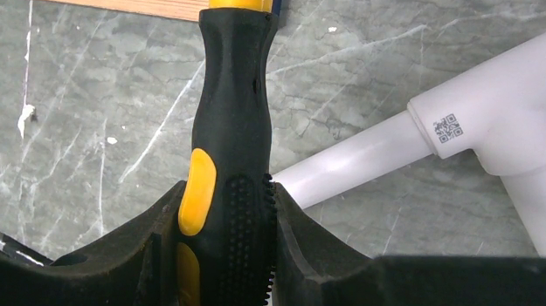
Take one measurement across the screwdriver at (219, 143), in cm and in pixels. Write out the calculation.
Real size ≈ 2.2 cm
Endpoints: (191, 143), (270, 143)
Apparent size = 270 - 191 = 79 px
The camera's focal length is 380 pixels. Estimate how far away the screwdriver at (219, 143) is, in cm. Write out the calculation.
Distance = focal length * real size / apparent size = 380 * 2.2 / 79 = 10.6 cm
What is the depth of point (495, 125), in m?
0.165
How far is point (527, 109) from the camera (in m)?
0.161
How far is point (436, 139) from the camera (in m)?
0.173
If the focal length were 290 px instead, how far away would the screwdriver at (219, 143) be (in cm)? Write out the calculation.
Distance = focal length * real size / apparent size = 290 * 2.2 / 79 = 8.1 cm
